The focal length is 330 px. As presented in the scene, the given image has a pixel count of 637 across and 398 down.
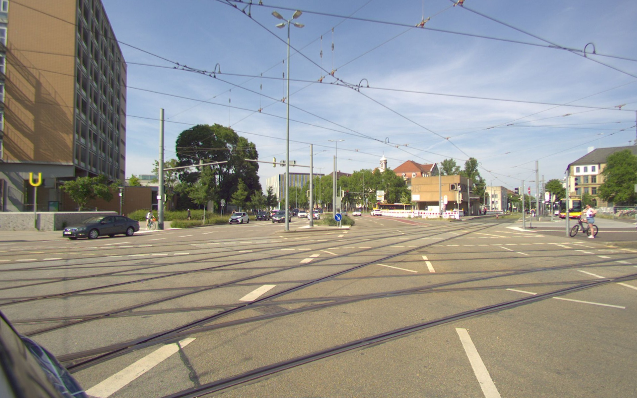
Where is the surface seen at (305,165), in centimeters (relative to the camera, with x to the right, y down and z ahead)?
(-74, -281, 2987)

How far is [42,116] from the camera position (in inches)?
1741

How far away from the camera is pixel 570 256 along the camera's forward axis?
10.2m

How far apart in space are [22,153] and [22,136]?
2119 mm

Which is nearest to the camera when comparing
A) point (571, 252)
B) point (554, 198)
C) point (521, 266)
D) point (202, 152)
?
point (521, 266)

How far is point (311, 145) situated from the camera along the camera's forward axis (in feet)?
98.2

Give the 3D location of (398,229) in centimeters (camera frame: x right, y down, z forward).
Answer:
(616, 225, 2404)

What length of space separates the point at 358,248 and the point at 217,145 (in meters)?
60.0

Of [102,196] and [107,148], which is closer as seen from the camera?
[102,196]

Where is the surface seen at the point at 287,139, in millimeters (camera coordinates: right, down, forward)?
(-1760, -3905, 22659)

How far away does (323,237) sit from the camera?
17921 millimetres

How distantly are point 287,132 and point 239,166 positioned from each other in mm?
47705

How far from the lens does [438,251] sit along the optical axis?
1157 cm

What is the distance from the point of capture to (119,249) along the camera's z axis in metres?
12.8

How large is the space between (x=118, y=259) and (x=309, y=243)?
731cm

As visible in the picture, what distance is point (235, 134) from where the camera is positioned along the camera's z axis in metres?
78.6

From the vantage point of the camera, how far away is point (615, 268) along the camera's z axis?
8136mm

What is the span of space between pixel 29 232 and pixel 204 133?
47242 millimetres

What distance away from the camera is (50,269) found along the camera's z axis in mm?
8363

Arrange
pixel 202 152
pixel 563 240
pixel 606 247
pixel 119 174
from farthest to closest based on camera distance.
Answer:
1. pixel 119 174
2. pixel 202 152
3. pixel 563 240
4. pixel 606 247

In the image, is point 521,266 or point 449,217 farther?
point 449,217

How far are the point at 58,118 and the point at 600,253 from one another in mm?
56848

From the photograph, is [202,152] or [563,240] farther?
[202,152]
